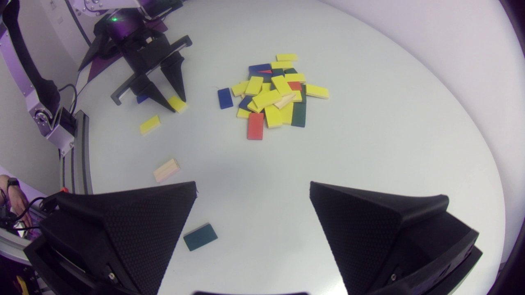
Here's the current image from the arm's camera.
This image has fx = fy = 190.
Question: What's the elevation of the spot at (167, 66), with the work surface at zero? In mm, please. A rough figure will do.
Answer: About 77 mm

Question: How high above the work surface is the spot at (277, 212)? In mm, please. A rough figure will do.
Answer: About 0 mm

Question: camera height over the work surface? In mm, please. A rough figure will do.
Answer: About 239 mm

